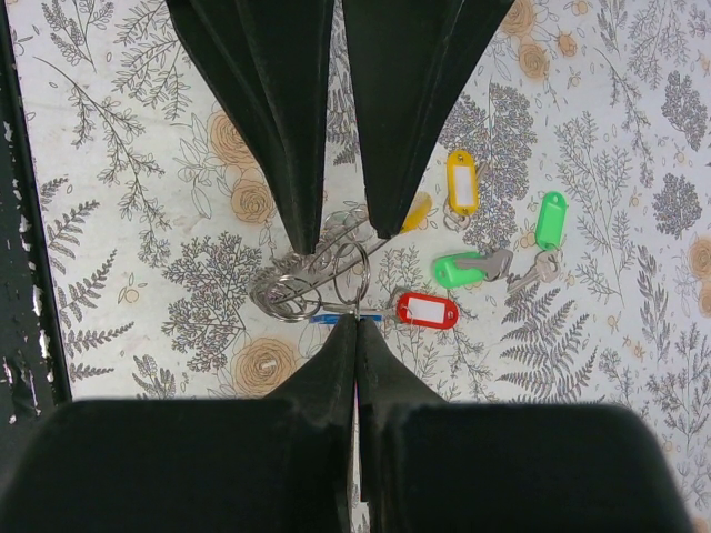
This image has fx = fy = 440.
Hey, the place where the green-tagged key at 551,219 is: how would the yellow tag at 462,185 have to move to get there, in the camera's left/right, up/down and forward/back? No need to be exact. right by 8 cm, down by 2 cm, forward by 3 cm
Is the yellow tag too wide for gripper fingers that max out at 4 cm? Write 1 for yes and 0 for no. 0
